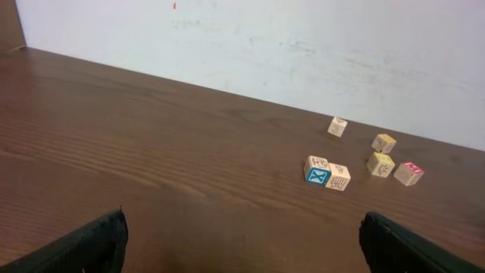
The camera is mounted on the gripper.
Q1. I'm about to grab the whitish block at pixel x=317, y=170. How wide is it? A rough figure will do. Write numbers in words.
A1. thirty-seven millimetres

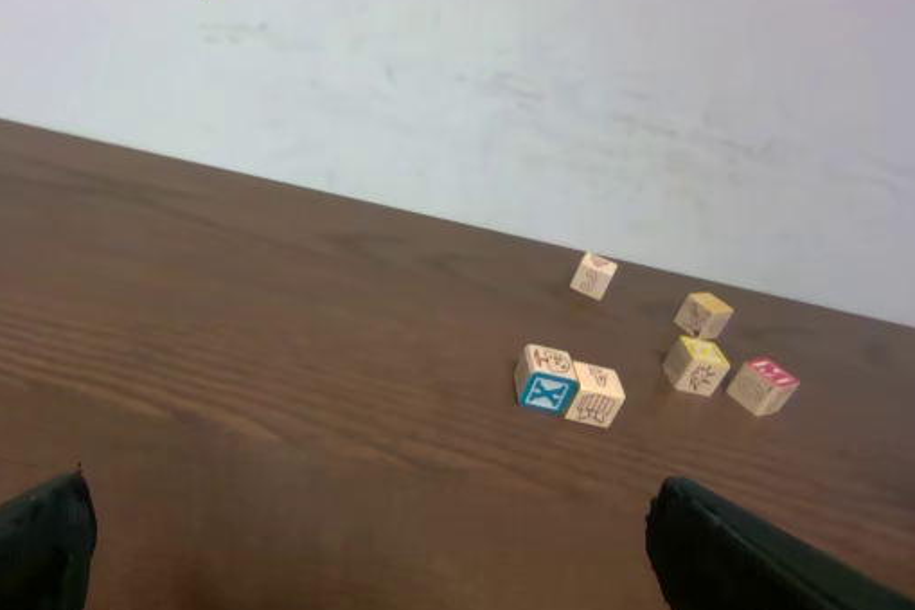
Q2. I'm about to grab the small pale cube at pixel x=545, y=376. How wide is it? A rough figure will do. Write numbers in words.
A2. thirty-eight millimetres

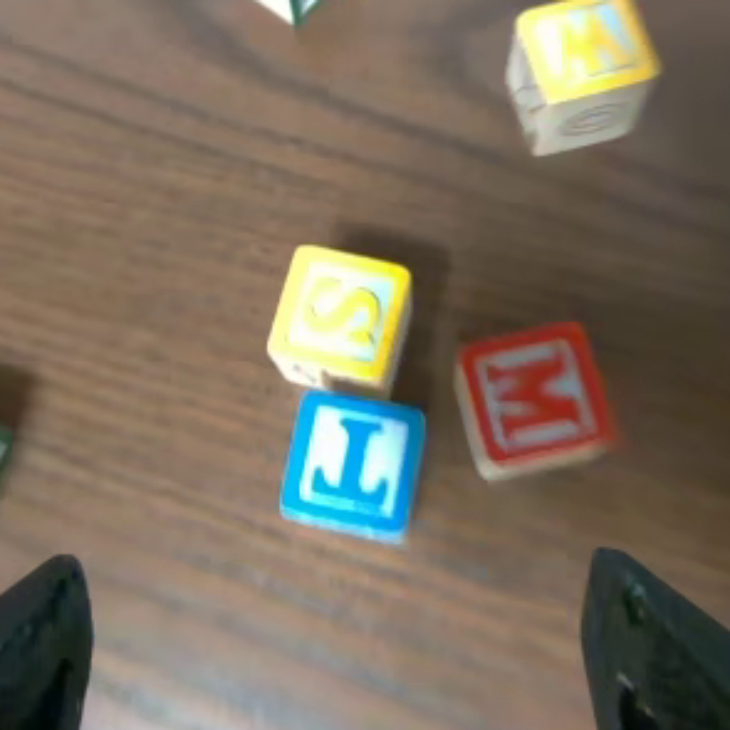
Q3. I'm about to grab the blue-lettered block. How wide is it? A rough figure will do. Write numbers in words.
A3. thirty millimetres

